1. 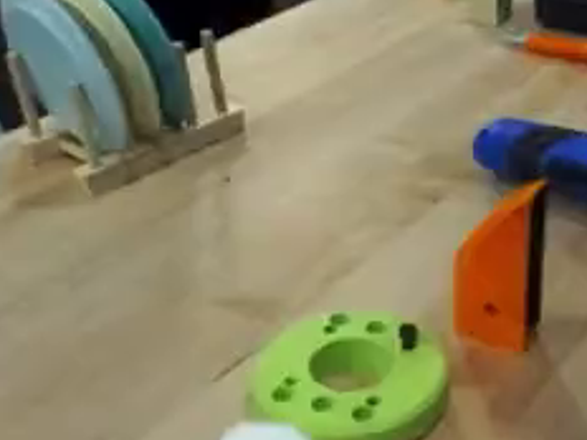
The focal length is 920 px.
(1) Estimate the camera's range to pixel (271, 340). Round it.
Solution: ~47 cm
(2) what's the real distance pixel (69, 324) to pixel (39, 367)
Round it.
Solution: ~3 cm
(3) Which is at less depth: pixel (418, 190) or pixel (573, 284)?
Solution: pixel (573, 284)
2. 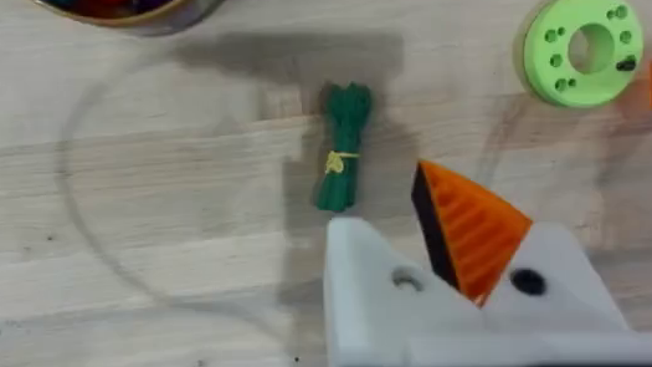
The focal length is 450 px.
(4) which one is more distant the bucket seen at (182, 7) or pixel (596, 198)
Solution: pixel (596, 198)
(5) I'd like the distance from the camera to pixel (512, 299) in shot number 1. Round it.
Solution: ~43 cm
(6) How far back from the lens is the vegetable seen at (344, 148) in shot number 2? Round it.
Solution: ~35 cm
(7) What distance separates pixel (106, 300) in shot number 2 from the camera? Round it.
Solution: ~36 cm
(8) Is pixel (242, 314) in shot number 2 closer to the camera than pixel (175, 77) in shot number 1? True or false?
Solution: true
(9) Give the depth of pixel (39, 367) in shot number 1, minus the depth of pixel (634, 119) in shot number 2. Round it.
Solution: 8 cm
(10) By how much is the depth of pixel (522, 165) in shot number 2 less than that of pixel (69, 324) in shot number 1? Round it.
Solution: 11 cm
